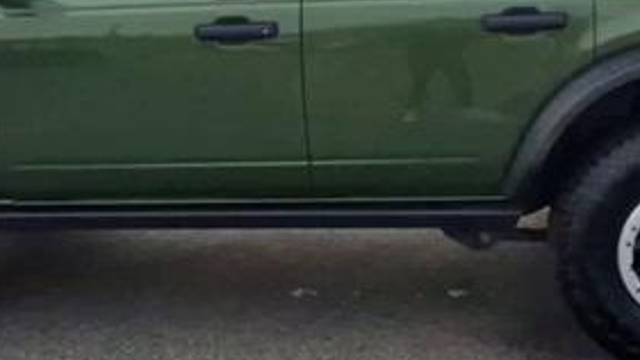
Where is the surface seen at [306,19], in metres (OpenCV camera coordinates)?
(-0.05, -0.54, 3.64)

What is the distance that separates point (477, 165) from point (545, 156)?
240 mm

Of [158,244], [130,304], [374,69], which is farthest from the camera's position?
[158,244]

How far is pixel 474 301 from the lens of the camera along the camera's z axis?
14.4 feet

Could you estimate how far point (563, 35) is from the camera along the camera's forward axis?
11.7 feet

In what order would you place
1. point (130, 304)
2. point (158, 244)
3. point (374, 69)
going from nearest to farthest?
point (374, 69)
point (130, 304)
point (158, 244)

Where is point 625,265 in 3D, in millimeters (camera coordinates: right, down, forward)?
(997, 276, 3671)

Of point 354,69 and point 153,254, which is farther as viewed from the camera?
point 153,254

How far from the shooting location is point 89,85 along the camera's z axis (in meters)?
3.76

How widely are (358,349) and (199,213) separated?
741 millimetres

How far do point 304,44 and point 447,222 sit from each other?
0.79 m

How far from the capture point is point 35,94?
3.78 meters

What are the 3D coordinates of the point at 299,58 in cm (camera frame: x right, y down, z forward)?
(-7, -41, 366)

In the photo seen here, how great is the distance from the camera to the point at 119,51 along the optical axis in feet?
12.2

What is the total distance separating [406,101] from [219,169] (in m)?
0.69

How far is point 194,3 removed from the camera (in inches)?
145

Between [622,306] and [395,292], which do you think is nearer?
[622,306]

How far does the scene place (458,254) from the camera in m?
5.01

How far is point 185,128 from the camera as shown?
148 inches

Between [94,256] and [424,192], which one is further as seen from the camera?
[94,256]

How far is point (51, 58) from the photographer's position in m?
3.75

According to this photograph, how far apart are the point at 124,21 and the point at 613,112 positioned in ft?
5.56

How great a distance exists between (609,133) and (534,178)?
1.05 ft
